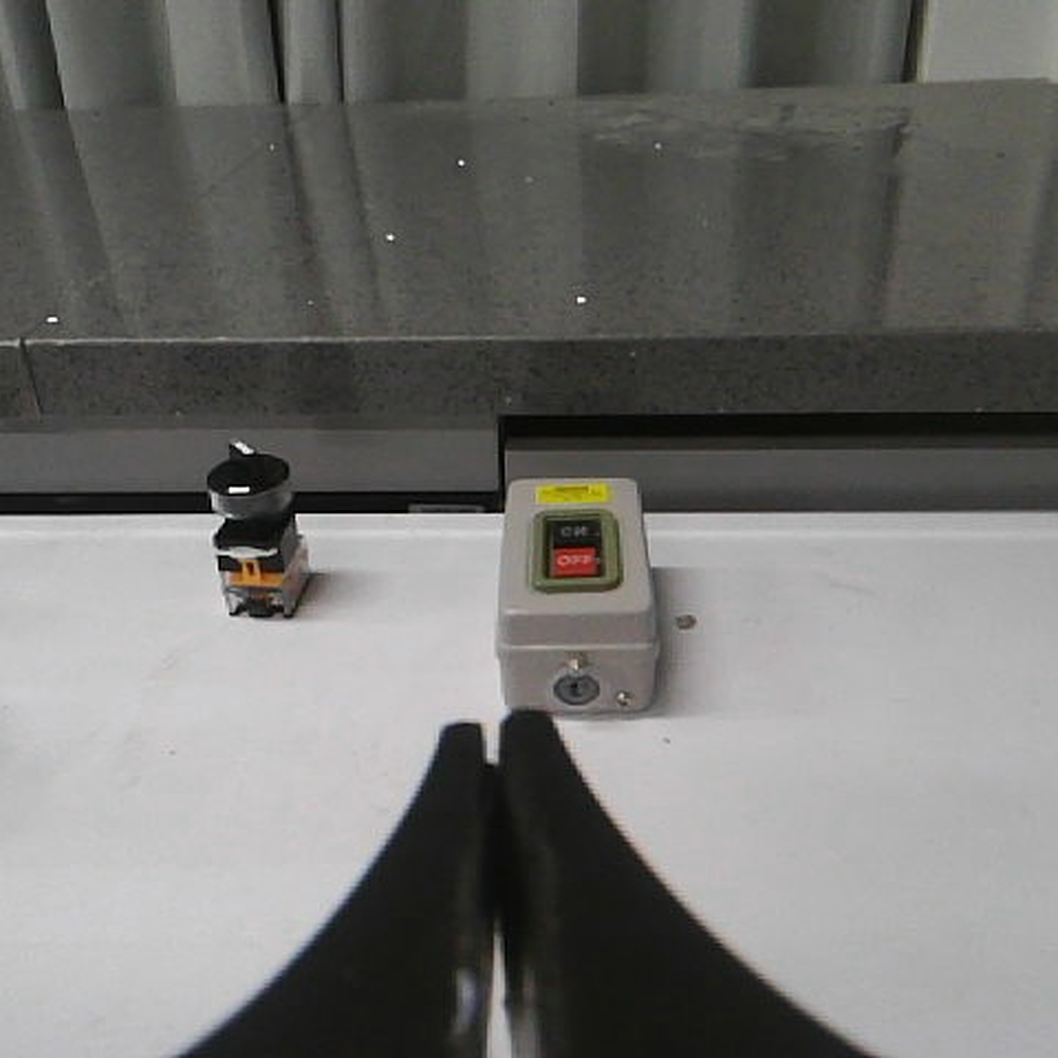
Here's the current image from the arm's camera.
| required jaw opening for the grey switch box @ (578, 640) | 5.6 centimetres |
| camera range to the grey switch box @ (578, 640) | 39.0 centimetres |
